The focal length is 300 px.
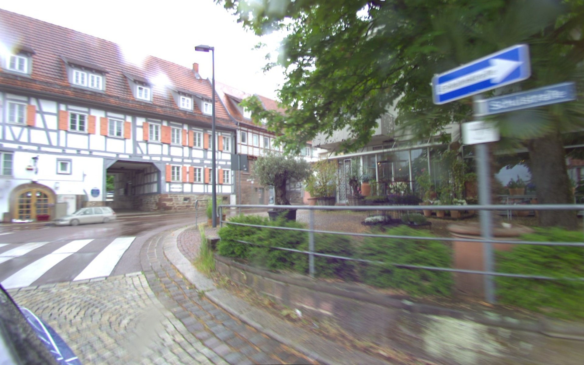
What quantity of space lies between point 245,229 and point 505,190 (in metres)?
10.1

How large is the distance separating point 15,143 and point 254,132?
57.0ft

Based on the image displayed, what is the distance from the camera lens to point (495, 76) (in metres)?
2.74

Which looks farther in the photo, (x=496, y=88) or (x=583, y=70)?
(x=496, y=88)

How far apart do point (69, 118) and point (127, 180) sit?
9602 mm

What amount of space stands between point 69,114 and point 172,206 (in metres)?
8.44

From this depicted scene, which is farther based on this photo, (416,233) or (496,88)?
(416,233)

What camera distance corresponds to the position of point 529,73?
2544 millimetres

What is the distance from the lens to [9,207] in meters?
15.9

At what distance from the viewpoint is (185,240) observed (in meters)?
22.9

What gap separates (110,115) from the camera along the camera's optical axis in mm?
19654

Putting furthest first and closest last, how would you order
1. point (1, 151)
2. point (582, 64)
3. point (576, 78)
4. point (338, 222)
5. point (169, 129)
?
point (169, 129) → point (1, 151) → point (338, 222) → point (576, 78) → point (582, 64)

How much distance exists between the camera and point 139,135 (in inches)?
825

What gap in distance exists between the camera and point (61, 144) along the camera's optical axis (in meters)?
17.6

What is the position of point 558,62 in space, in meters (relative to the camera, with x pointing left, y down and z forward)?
(-2.15, -0.92, 2.41)

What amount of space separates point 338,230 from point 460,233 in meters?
2.91

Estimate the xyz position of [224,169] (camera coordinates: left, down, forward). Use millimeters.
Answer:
(5439, -961, 26044)

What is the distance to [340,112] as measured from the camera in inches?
261

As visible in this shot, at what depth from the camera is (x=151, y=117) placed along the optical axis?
21598 mm

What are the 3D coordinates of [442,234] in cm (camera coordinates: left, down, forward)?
(-360, 119, 704)

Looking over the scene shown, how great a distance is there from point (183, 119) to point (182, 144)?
1.85m

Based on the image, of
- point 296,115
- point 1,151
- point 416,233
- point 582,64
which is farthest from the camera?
point 1,151

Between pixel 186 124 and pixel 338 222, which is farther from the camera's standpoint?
pixel 186 124
